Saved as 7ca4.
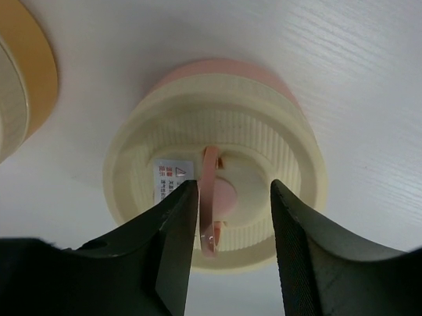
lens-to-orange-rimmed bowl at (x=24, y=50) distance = 0.161 m
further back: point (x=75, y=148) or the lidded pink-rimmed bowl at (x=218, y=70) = point (x=75, y=148)
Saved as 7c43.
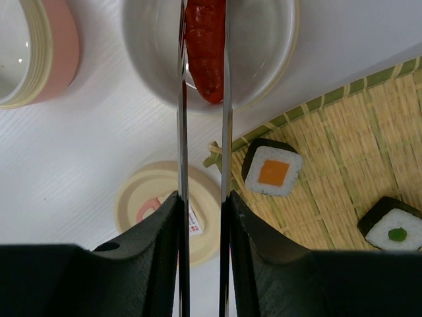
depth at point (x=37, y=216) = 0.308 m
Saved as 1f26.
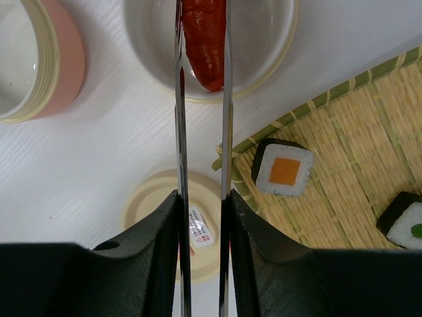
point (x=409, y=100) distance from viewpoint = 0.195 m
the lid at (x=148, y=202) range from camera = 0.249 m
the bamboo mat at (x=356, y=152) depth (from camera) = 0.213 m
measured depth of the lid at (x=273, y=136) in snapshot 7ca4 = 0.141 m
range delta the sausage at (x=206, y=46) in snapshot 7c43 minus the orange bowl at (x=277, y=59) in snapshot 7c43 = -0.037 m
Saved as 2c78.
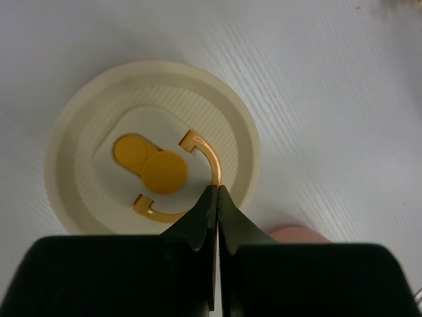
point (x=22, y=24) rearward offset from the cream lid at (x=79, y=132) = 0.032 m
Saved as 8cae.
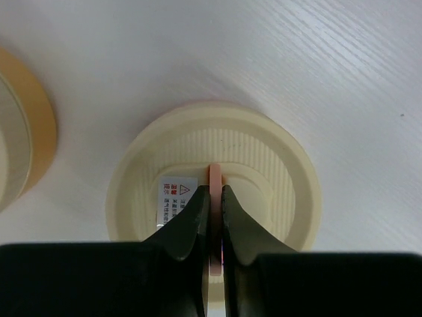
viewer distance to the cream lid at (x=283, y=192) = 0.157 m
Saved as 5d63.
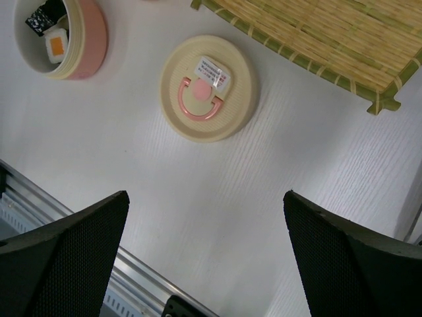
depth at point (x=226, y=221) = 0.323 m
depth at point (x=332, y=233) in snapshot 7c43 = 0.245 m
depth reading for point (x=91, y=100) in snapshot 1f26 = 0.243 m
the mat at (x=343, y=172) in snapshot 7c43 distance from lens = 0.223 m
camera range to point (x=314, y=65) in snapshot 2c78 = 0.221 m
